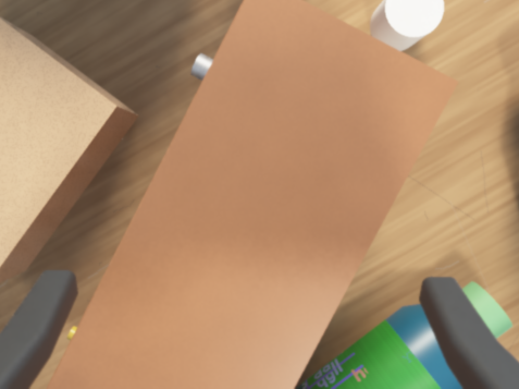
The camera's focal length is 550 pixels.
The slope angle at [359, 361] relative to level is 63°.
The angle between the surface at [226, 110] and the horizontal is 0°.
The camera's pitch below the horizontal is 87°.
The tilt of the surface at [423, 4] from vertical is 90°.
